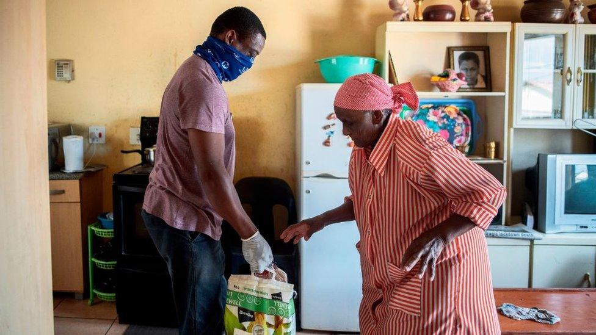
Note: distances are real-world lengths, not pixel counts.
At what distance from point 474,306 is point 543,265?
1974 mm

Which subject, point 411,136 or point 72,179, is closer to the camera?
point 411,136

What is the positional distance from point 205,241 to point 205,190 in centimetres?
20

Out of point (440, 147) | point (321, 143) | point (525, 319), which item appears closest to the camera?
point (440, 147)

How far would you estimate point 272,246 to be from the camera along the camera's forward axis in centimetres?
325

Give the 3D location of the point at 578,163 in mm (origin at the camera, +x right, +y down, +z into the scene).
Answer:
(1616, -21, 3154)

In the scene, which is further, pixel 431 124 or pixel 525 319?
pixel 431 124

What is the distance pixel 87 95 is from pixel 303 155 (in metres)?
1.55

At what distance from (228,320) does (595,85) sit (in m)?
2.65

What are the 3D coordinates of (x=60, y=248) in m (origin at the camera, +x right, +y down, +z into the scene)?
(-1.48, 0.50, 3.40)

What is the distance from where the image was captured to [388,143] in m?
1.44

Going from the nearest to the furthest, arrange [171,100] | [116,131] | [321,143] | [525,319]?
1. [171,100]
2. [525,319]
3. [321,143]
4. [116,131]

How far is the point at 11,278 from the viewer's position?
1.35 metres

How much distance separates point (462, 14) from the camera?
10.5ft

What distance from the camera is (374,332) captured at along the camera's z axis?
1527 millimetres

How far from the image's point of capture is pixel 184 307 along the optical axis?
183 centimetres

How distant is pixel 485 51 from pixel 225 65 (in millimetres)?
2113

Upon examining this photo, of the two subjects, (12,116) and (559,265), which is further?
(559,265)

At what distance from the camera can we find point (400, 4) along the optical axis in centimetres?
319

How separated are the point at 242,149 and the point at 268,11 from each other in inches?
35.3

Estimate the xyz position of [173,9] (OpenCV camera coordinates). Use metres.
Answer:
(-0.79, -1.00, 3.47)

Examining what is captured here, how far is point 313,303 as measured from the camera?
10.3 ft

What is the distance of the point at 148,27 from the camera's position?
350 centimetres
